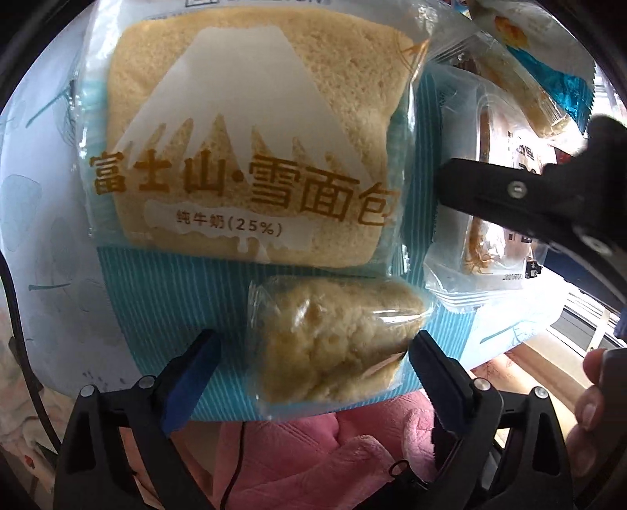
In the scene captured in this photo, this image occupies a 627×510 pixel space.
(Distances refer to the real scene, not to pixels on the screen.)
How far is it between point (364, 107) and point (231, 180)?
0.048 m

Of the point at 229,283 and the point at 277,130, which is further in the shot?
the point at 229,283

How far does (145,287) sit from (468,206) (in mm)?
141

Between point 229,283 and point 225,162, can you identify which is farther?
point 229,283

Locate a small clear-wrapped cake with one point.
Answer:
(333, 337)

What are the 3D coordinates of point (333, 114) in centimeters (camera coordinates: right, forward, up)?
(0.7, 6.3, 4.6)

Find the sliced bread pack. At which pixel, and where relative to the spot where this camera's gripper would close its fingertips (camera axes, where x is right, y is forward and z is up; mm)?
(251,137), offset (-17, -69, 72)

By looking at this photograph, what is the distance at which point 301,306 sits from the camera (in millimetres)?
84

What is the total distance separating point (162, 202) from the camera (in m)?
0.064

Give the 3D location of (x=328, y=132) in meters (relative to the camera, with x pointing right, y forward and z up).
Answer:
(0.005, 0.065, 0.040)

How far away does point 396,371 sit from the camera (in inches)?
4.07

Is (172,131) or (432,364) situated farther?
(432,364)

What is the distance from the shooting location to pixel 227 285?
96 millimetres

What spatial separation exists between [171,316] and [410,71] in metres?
0.140

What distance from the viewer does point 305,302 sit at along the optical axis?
8.5 cm

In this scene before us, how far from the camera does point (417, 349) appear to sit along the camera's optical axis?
0.094 metres

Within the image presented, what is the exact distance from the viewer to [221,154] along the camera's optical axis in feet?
0.204

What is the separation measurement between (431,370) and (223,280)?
0.093 m

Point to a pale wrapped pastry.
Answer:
(478, 235)

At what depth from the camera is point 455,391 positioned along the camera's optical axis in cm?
6.5
